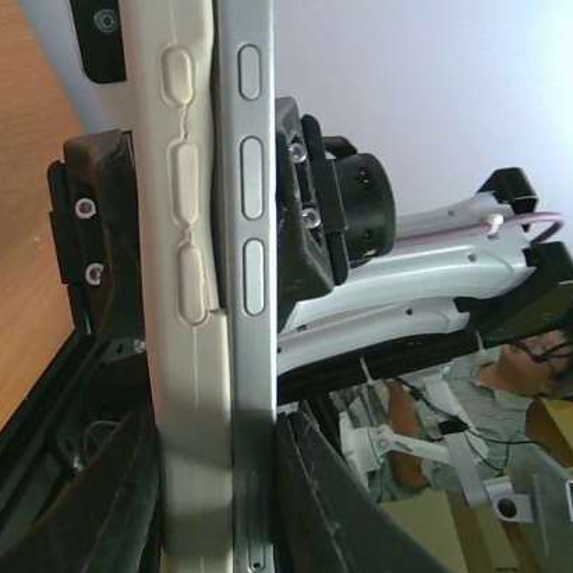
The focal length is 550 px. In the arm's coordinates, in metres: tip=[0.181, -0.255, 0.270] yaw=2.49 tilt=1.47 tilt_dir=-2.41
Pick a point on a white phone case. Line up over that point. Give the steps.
White phone case: pixel (179, 329)
Where the gripper would land: left of the picture
Gap right in the picture ≈ -0.027 m (measured parallel to the ground, though from here the point appears right of the landing spot)
Gap up in the picture ≈ 0.001 m
Picture right, in the arm's axes = (cos(yaw), sin(yaw)) = (cos(2.49), sin(2.49)) = (-0.795, 0.606)
Picture up, in the arm's axes = (-sin(yaw), cos(yaw)) = (-0.606, -0.795)
Move = gap right × picture right + gap up × picture up = -0.027 × (-0.795, 0.606) + 0.001 × (-0.606, -0.795) = (0.021, -0.017) m
New position = tip + move = (0.181, -0.255) + (0.021, -0.017) = (0.202, -0.272) m
Length of the move = √(0.021² + (-0.017)²) = 0.027 m
Lined up before moving (within 0.02 m)? 0.027 ≥ 0.02, so no
